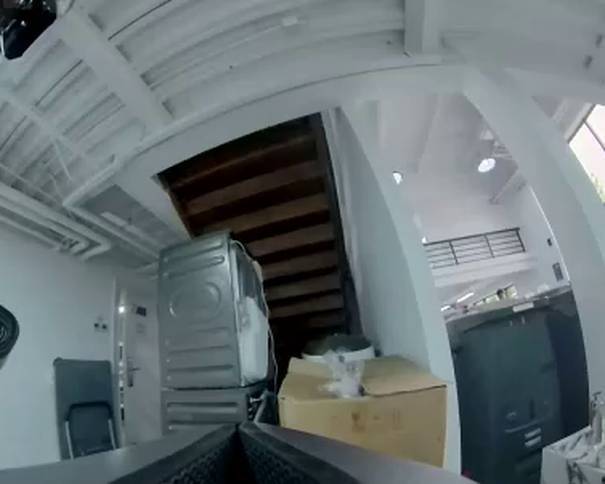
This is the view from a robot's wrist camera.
Judge whether pixel (196, 252) lies more than 10 ft away from the camera.

no

Judge whether pixel (358, 270) lies more than 5 ft away from the camera.

yes

Judge whether pixel (148, 366) lies more than 20 ft away from the camera.

no

Judge whether pixel (89, 109) lies more than 2 ft away from the camera.

yes

Judge whether pixel (318, 286) lies more than 6 ft away from the camera.

yes

Judge whether pixel (450, 319) lies more than 5.8 ft away from the camera.

no

Would you say pixel (305, 298) sits under 10 ft away from the camera?

yes

Measure pixel (318, 286) to pixel (148, 366), straight line.

about 7 ft

